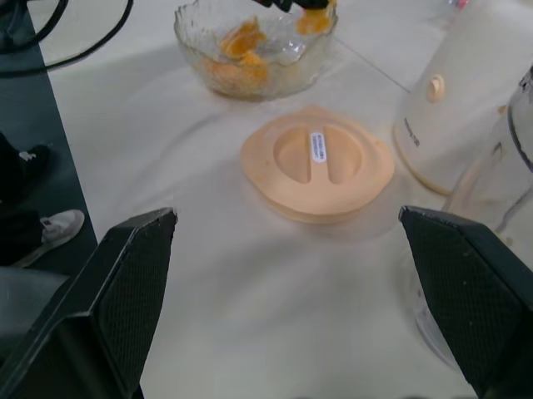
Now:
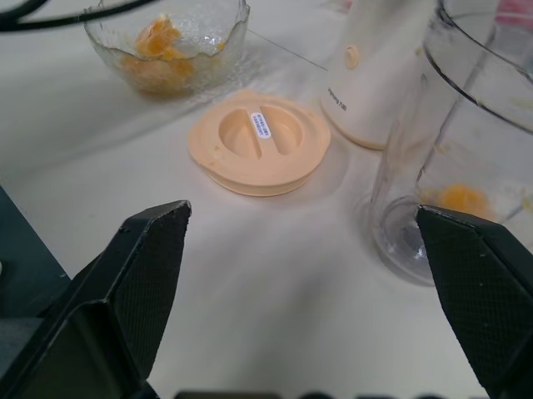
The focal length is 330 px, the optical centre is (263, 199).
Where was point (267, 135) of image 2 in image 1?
[322, 159]
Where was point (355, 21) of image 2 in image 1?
[447, 49]
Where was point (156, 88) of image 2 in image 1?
[227, 91]
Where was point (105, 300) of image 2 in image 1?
on the gripper
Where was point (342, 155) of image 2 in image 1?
[403, 195]
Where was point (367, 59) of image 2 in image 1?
[453, 95]
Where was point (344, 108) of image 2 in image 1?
[417, 143]
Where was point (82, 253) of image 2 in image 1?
hidden
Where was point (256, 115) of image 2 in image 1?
[316, 136]
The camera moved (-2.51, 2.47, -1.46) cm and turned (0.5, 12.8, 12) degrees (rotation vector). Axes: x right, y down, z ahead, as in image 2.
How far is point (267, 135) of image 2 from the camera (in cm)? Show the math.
In image 1: (322, 159)
Lens distortion: small
Corrected for the turn = (322, 159) rotated by (-0.5, -12.8, -12) degrees = (239, 159)
Parallax in x = 239 - 267 = -28 px
Pixels from centre = 239 - 263 = -24 px
Depth = (focal length * move right - pixels from centre * move ahead) / parallax = (330 * (-2.51) - (-24) * (-1.46)) / (-28) = (-828.3 - 35.04) / (-28) = -863.34 / (-28) = 30.8 cm
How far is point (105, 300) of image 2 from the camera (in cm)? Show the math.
In image 1: it moves with the camera, so can't triangulate
Depth ~ 5.6 cm
